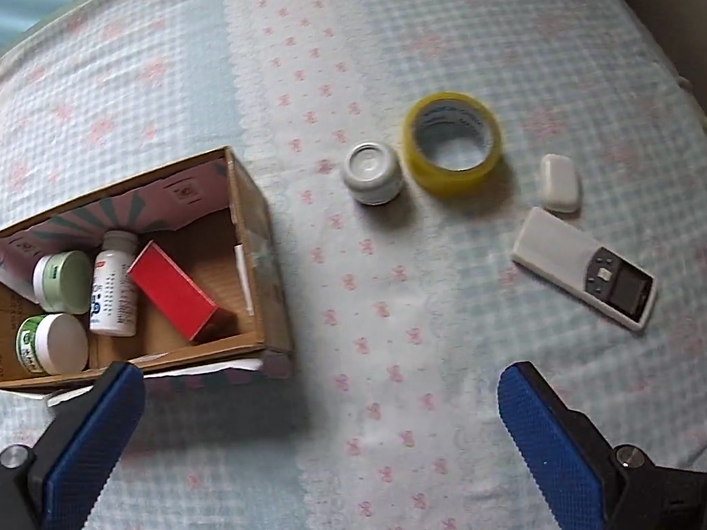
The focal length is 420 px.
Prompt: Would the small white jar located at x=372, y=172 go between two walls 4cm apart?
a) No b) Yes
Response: a

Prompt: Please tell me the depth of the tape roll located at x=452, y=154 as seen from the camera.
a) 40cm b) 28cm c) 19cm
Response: a

